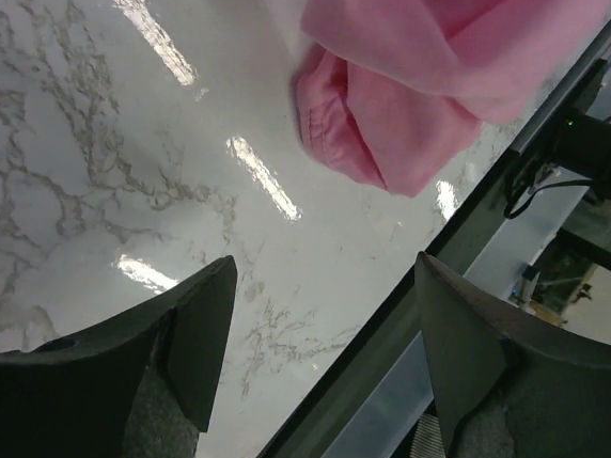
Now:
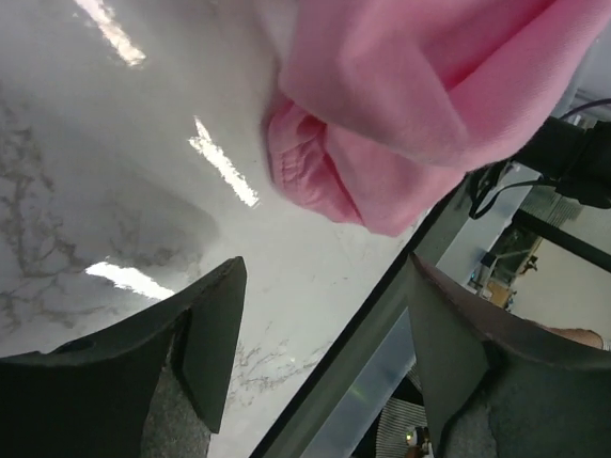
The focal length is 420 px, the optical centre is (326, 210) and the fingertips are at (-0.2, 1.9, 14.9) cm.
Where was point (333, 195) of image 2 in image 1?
[356, 156]
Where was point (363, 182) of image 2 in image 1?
[381, 136]
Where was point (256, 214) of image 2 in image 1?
[286, 170]
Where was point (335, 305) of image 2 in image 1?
[363, 285]
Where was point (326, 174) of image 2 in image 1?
[349, 135]
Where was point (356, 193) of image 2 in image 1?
[375, 149]
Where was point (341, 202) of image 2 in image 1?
[363, 162]
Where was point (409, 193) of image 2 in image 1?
[423, 148]
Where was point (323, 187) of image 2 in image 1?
[346, 147]
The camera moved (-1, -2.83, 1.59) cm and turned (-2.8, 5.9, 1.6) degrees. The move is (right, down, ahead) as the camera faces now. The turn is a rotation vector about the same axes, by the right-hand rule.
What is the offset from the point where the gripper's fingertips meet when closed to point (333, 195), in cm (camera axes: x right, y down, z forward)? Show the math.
Match in image 1: (356, 156)
Lens distortion: small
Without the rotation = (356, 156) rotated by (2.8, -5.9, -1.6) degrees = (311, 135)
Parallax in y = 135 - 195 = -60 px
Pixels from centre = 135 - 210 = -75 px
Depth = (focal length * move down - pixels from centre * move ahead) / parallax = (420 * (-2.83) - (-75) * 1.59) / (-60) = (-1188.6 - (-119.25)) / (-60) = -1069.35 / (-60) = 17.8 cm
Right of the camera = (x - centre x) * depth / focal length = (333 - 326) * 17.8 / 420 = 0.3 cm
Down from the camera = (y - centre y) * depth / focal length = (195 - 210) * 17.8 / 420 = -0.6 cm
Offset = (right, down, depth) - fingertips = (0.3, -0.6, 17.8) - (-0.2, 1.9, 14.9) = (0.5, -2.5, 2.9) cm
Between the fingers? no
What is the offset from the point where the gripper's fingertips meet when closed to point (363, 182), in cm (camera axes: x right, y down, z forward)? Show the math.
Match in image 1: (381, 136)
Lens distortion: small
Without the rotation = (381, 136) rotated by (2.8, -5.9, -1.6) degrees = (335, 114)
Parallax in y = 114 - 182 = -68 px
Pixels from centre = 114 - 210 = -96 px
Depth = (focal length * move down - pixels from centre * move ahead) / parallax = (420 * (-2.83) - (-96) * 1.59) / (-68) = (-1188.6 - (-152.64)) / (-68) = -1035.96 / (-68) = 15.2 cm
Right of the camera = (x - centre x) * depth / focal length = (363 - 326) * 15.2 / 420 = 1.3 cm
Down from the camera = (y - centre y) * depth / focal length = (182 - 210) * 15.2 / 420 = -1.0 cm
Offset = (right, down, depth) - fingertips = (1.3, -1.0, 15.2) - (-0.2, 1.9, 14.9) = (1.5, -2.9, 0.3) cm
Between the fingers? no
